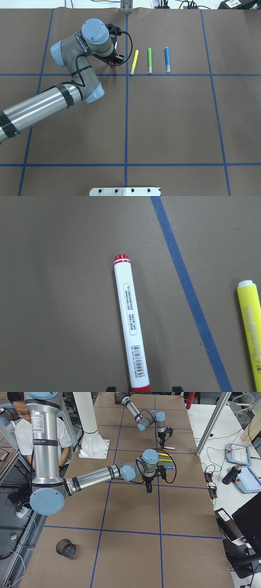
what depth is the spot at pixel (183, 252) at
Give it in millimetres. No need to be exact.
The camera is 205 millimeters from the spot at pixel (183, 252).
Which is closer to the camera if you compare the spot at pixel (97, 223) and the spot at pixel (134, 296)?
I'd say the spot at pixel (134, 296).
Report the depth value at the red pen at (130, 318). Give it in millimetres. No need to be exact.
The depth is 177 millimeters.
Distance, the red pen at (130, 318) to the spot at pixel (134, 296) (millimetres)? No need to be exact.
Around 20 millimeters.
